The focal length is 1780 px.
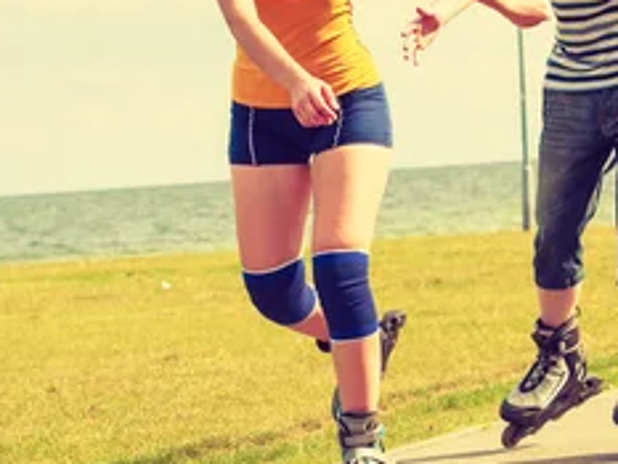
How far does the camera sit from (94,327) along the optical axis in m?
15.9

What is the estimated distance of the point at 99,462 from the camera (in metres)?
7.78

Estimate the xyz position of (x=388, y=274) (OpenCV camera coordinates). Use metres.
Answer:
(0.92, 0.49, 20.84)

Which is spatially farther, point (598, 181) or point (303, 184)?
point (598, 181)

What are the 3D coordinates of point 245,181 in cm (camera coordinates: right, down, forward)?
(-20, -16, 562)

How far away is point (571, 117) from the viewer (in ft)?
21.3

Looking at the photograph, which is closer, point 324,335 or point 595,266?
point 324,335

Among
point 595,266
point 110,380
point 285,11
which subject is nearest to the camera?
point 285,11

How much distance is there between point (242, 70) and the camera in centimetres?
557

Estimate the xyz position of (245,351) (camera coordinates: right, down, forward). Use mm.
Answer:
(-455, 849, 12740)

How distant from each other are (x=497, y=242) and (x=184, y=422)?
18.7 meters

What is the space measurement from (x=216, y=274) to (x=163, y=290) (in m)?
2.71

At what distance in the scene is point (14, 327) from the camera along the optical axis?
16.5 m

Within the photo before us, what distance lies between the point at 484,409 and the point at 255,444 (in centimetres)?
108

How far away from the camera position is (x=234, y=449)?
7.88 m

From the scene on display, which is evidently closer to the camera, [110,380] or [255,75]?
[255,75]

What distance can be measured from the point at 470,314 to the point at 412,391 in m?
5.08

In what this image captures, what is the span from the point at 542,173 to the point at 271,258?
1.37 meters

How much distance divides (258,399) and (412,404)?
1.19 m

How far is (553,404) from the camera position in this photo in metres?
6.59

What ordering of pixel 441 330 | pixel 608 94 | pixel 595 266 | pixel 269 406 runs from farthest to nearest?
pixel 595 266 > pixel 441 330 > pixel 269 406 > pixel 608 94

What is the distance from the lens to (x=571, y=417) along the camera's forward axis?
718 centimetres

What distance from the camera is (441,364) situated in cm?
1107
